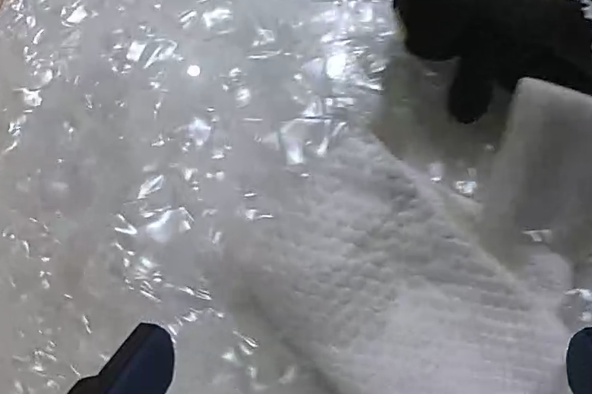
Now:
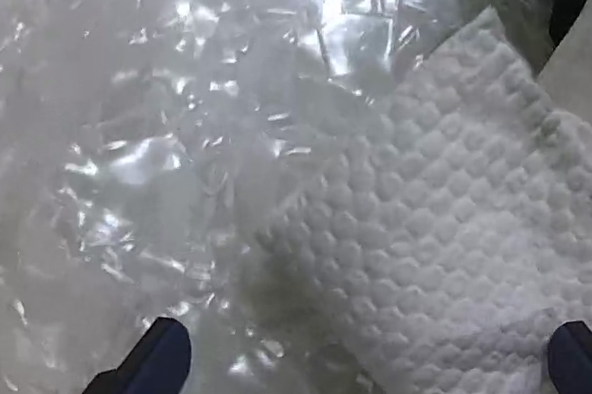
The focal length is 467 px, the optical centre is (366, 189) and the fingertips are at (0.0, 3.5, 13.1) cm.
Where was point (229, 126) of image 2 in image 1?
[220, 201]
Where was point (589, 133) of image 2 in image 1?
[445, 194]
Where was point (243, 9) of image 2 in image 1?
[226, 119]
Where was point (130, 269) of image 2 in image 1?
[159, 294]
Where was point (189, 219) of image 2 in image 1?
[196, 261]
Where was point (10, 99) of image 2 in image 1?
[69, 183]
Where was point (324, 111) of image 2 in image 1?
[282, 189]
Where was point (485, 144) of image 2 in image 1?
[362, 209]
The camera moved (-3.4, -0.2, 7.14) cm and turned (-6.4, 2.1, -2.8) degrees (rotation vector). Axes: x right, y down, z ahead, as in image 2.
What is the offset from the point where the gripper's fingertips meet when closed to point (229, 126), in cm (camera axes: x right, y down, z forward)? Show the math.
In image 1: (220, 201)
Lens distortion: small
Without the rotation = (220, 201) rotated by (6.4, -2.1, 2.8) degrees = (201, 141)
Disparity in x = 201 - 229 = -28 px
Pixels from centre = 201 - 366 = -165 px
Depth = (focal length * move right - pixels from centre * move ahead) / disparity = (467 * (-3.4) - (-165) * 7.14) / (-28) = (-1587.8 - (-1178.1)) / (-28) = -409.7 / (-28) = 14.6 cm
Right of the camera ≈ -4.5 cm
Down from the camera ≈ -2.1 cm
From the fingertips = (right, down, depth) - fingertips = (-4.5, -2.1, 14.6) - (0.0, 3.5, 13.1) = (-4.5, -5.6, 1.5) cm
Between the fingers? no
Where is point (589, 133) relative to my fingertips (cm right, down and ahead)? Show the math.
In image 1: (445, 194)
Lens distortion: too large to triangulate
Depth ≈ 11.3 cm
Right of the camera ≈ 5.9 cm
Down from the camera ≈ -1.5 cm
From the fingertips = (right, down, depth) - fingertips = (5.9, -1.5, 11.3) - (0.0, 3.5, 13.1) = (5.9, -5.0, -1.8) cm
Between the fingers? no
